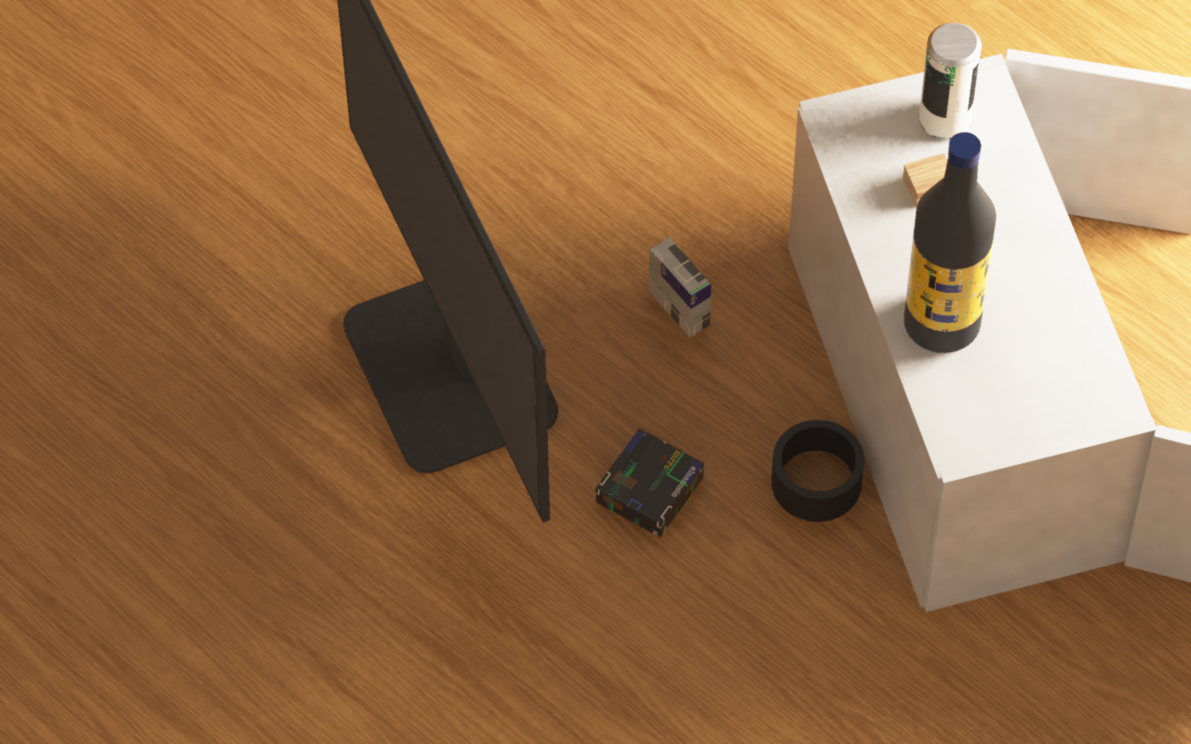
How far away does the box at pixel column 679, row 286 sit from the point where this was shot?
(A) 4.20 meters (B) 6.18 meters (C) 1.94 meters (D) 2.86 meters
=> (A)
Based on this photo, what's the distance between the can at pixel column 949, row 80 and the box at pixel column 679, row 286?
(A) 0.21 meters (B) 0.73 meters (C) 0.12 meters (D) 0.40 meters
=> (D)
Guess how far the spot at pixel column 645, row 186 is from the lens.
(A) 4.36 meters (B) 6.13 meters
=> (A)
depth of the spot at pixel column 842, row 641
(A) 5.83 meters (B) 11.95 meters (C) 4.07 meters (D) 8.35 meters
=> (C)
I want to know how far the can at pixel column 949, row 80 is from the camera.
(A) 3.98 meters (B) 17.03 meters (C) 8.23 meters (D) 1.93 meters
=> (A)
